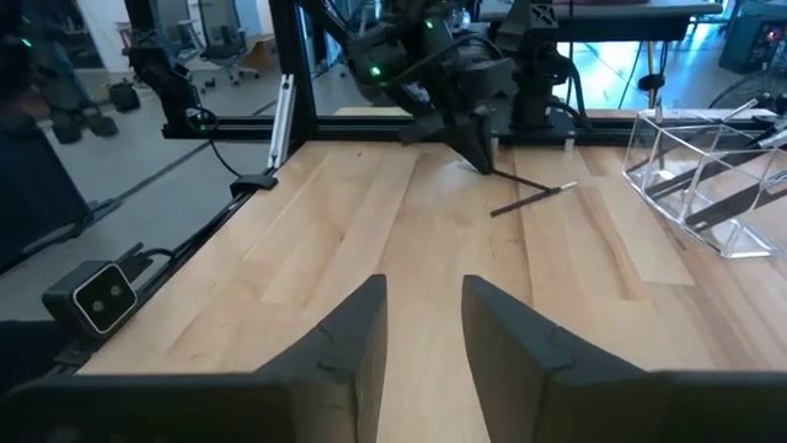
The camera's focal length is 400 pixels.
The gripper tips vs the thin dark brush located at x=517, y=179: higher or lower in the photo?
lower
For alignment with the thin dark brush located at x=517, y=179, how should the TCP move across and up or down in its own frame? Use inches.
right 5.9 / down 2.7
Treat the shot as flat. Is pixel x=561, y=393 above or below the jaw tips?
below
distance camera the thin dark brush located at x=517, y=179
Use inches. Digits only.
20.0
